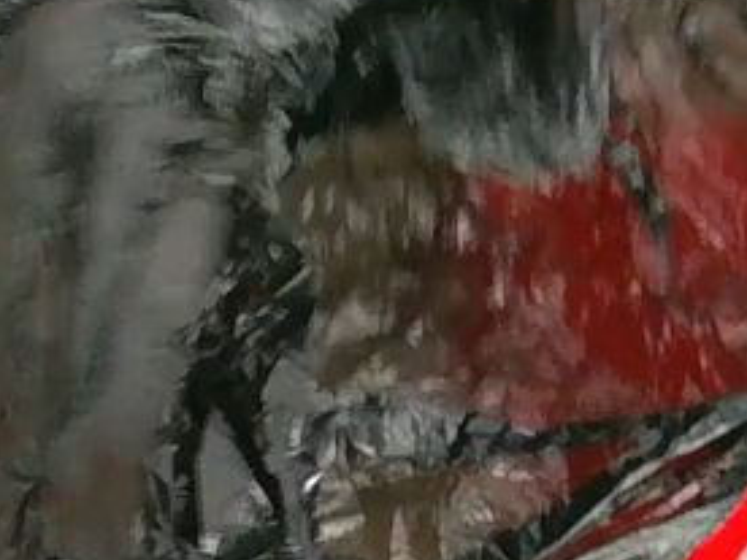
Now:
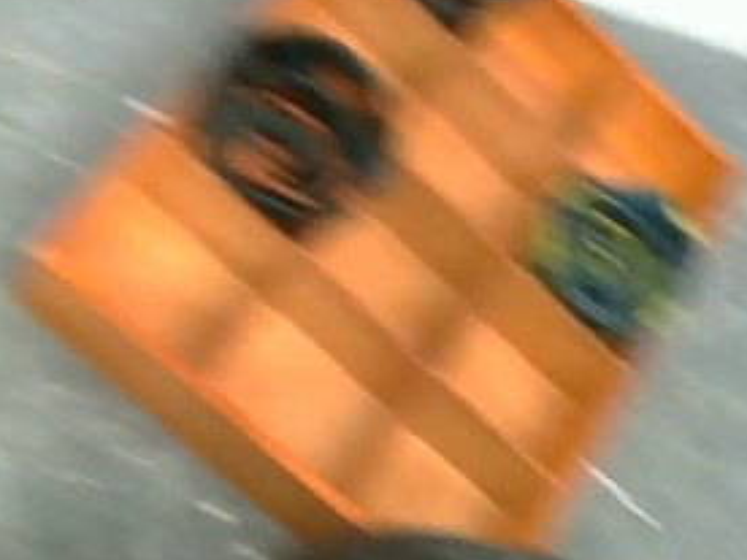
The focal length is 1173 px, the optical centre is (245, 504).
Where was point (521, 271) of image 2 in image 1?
out of view
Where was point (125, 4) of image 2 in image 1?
out of view
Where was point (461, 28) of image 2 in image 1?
out of view
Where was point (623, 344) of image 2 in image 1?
out of view
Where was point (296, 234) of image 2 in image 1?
out of view
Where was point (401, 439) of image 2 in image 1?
out of view
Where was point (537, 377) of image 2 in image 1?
out of view
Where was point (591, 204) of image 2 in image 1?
out of view
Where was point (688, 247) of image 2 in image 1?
out of view
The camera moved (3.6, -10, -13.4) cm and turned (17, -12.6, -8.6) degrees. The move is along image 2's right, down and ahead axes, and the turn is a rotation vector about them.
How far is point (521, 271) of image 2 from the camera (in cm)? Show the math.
In image 1: out of view, so can't triangulate
Depth by eye ~ 57.7 cm
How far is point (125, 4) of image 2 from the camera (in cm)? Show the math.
In image 1: out of view, so can't triangulate
Depth by eye ~ 58.1 cm
